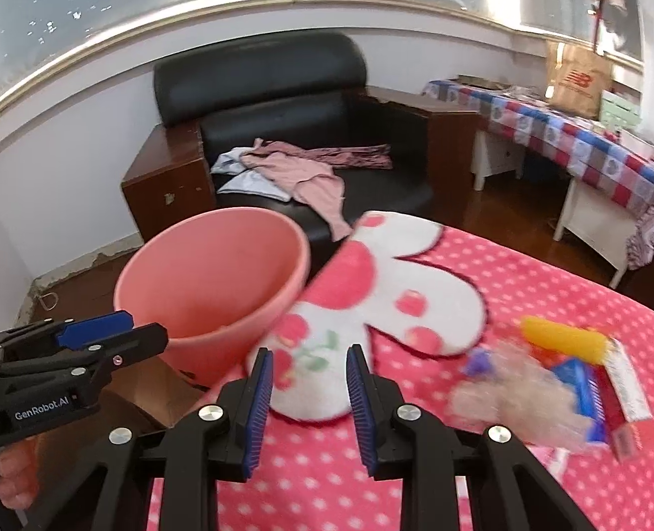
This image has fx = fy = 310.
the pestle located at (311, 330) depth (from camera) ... not visible
the surface at (204, 426)-the surface at (391, 114) closer to camera ... the surface at (204, 426)
pink dotted blanket pixel ... (341, 512)
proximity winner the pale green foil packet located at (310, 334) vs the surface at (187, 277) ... not in view
